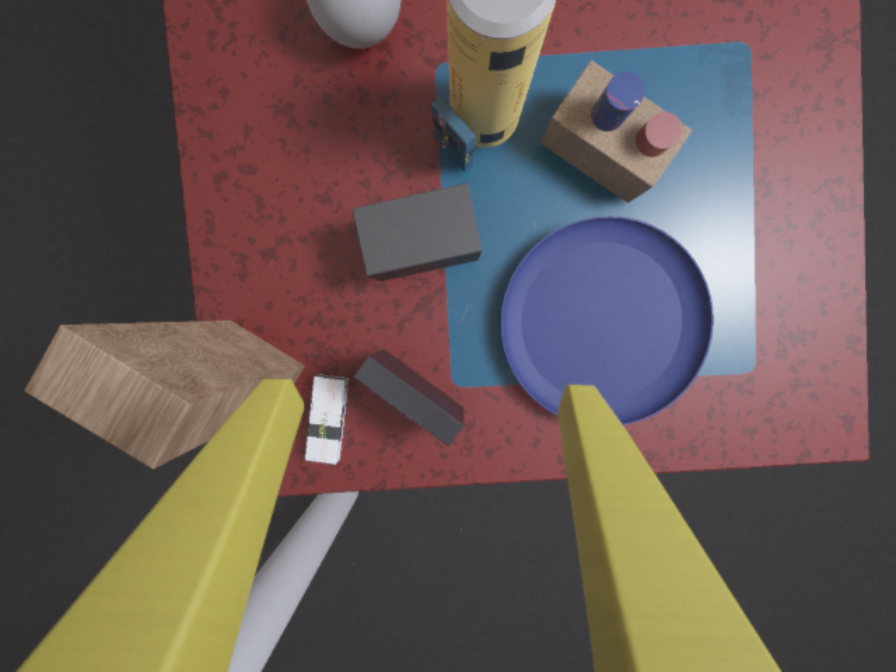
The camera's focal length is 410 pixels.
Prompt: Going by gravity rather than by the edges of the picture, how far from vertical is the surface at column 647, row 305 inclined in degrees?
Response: 90

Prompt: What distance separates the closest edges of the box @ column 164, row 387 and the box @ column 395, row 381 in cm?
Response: 5.4

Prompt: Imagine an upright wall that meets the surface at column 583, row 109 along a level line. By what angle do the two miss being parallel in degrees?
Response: 89

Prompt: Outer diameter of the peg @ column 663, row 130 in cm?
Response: 2.3

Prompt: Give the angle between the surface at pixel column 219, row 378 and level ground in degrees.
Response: 90

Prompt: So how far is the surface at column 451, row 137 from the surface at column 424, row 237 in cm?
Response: 7.4

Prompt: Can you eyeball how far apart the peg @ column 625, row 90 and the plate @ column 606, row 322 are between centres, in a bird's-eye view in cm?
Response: 14.3

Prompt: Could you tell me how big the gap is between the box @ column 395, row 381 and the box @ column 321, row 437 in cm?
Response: 2.1

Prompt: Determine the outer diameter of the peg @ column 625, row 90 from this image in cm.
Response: 2.3

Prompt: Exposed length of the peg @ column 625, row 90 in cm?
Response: 2.9

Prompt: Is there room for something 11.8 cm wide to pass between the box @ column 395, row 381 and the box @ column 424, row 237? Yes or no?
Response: no

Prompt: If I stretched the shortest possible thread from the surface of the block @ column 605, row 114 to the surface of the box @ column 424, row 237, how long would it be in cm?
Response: 7.4

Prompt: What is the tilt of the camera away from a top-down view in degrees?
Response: 3

